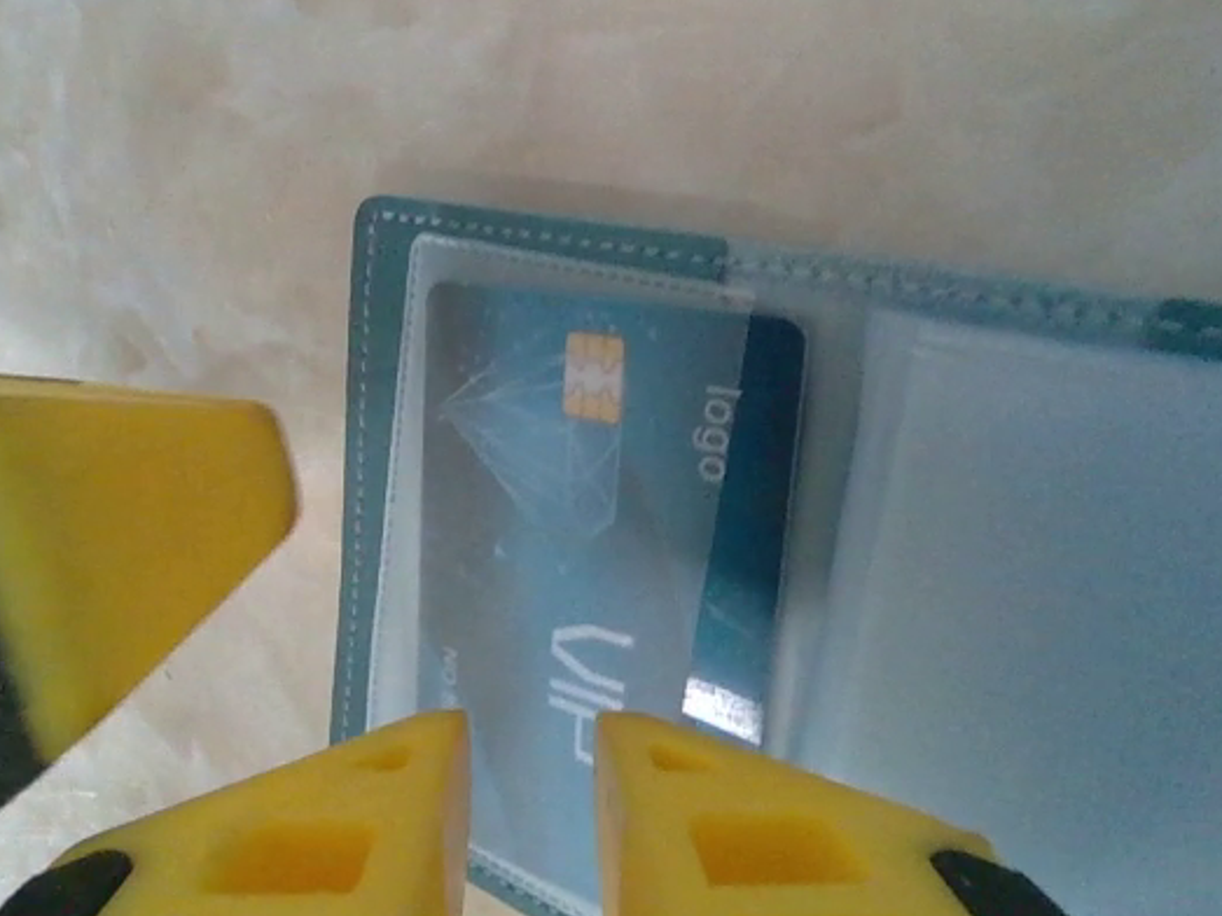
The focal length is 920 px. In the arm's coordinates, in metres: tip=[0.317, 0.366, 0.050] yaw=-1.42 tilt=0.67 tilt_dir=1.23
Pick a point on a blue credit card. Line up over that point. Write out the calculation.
Blue credit card: pixel (587, 473)
Where the gripper would land: (660, 662)
Gap right in the image ~ -0.011 m
Gap up in the image ~ 0.023 m
Image right, in the arm's axes = (cos(yaw), sin(yaw)) = (cos(-1.42), sin(-1.42)) = (0.150, -0.989)
Image up, in the arm's axes = (-sin(yaw), cos(yaw)) = (0.989, 0.150)
Move = gap right * image right + gap up * image up = -0.011 * (0.150, -0.989) + 0.023 * (0.989, 0.150) = (0.021, 0.014) m
Goal = tip + move = (0.317, 0.366) + (0.021, 0.014) = (0.338, 0.380) m
Length of the move = sqrt(0.021**2 + 0.014**2) = 0.025 m
Already lined up (within 0.02 m)? 0.025 >= 0.02, so no
